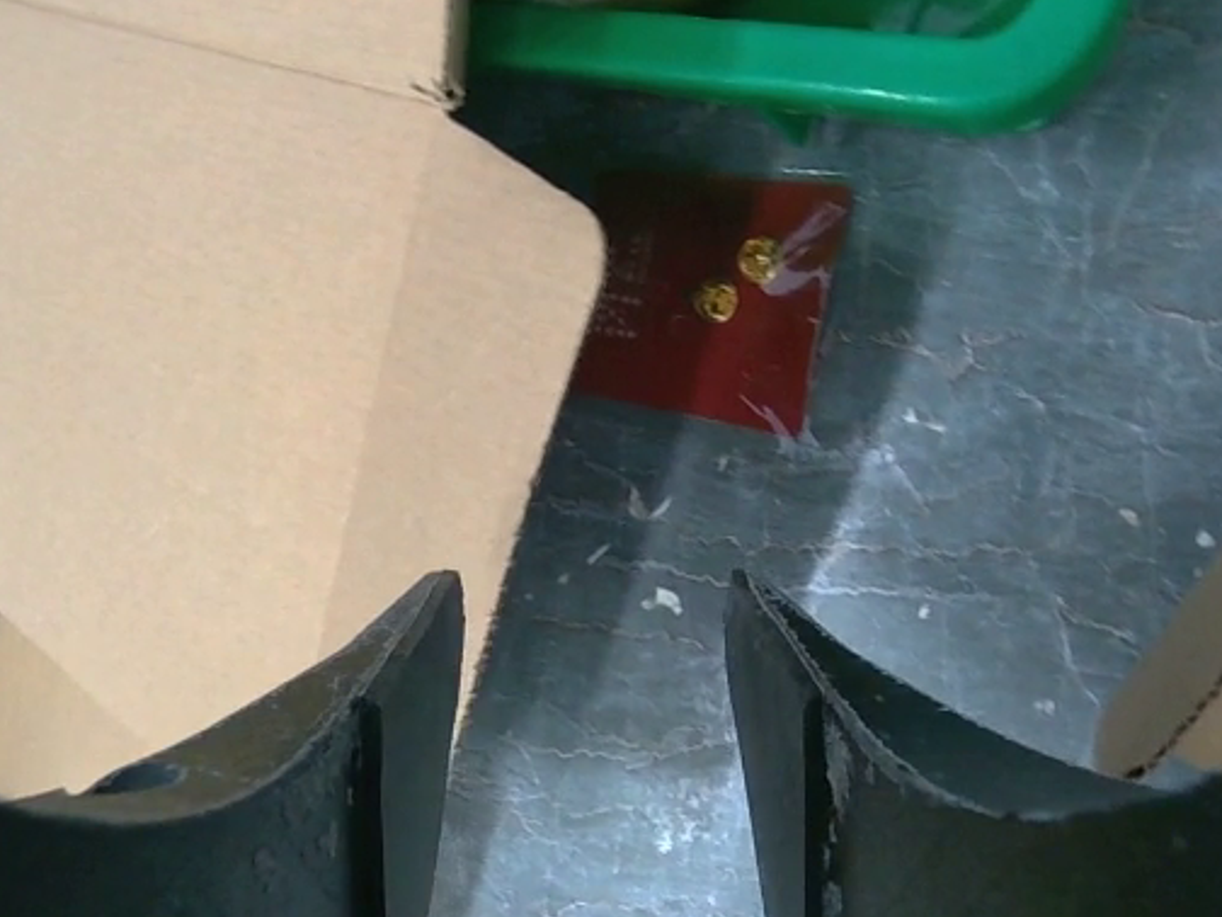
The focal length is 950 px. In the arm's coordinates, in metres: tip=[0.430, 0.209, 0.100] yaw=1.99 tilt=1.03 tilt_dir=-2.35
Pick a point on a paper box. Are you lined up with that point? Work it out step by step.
Paper box: pixel (207, 331)
Spot straight below the gripper: (783, 567)
Offset right in the image ≈ -0.120 m
Offset up in the image ≈ 0.058 m
Image right, in the arm's axes = (cos(yaw), sin(yaw)) = (cos(1.99), sin(1.99)) = (-0.407, 0.913)
Image up, in the arm's axes = (-sin(yaw), cos(yaw)) = (-0.913, -0.407)
Move = offset right × image right + offset up × image up = -0.120 × (-0.407, 0.913) + 0.058 × (-0.913, -0.407) = (-0.004, -0.133) m
Goal = tip + move = (0.430, 0.209) + (-0.004, -0.133) = (0.426, 0.076) m
Length of the move = √((-0.004)² + (-0.133)²) = 0.133 m
Lined up (within 0.02 m)? 0.133 ≥ 0.02, so no
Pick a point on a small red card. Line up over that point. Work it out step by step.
Small red card: pixel (709, 314)
Spot straight below the gripper: (783, 567)
Offset right in the image ≈ -0.017 m
Offset up in the image ≈ 0.061 m
Image right, in the arm's axes = (cos(yaw), sin(yaw)) = (cos(1.99), sin(1.99)) = (-0.407, 0.913)
Image up, in the arm's axes = (-sin(yaw), cos(yaw)) = (-0.913, -0.407)
Move = offset right × image right + offset up × image up = -0.017 × (-0.407, 0.913) + 0.061 × (-0.913, -0.407) = (-0.049, -0.040) m
Goal = tip + move = (0.430, 0.209) + (-0.049, -0.040) = (0.381, 0.169) m
Length of the move = √((-0.049)² + (-0.040)²) = 0.063 m
Lined up before the move (within 0.02 m)? 0.063 ≥ 0.02, so no
